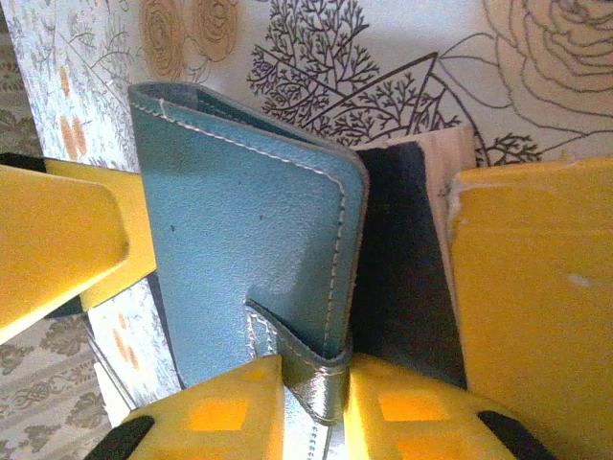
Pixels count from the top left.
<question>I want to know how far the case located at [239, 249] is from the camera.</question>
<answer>approximately 8.6 centimeters</answer>
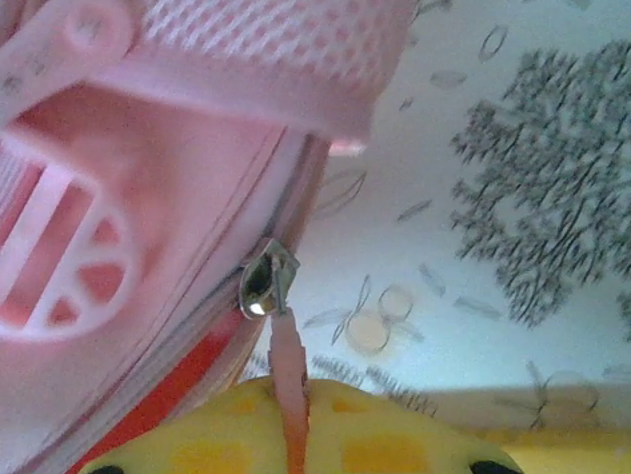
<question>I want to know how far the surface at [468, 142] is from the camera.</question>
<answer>approximately 12.0 centimeters</answer>
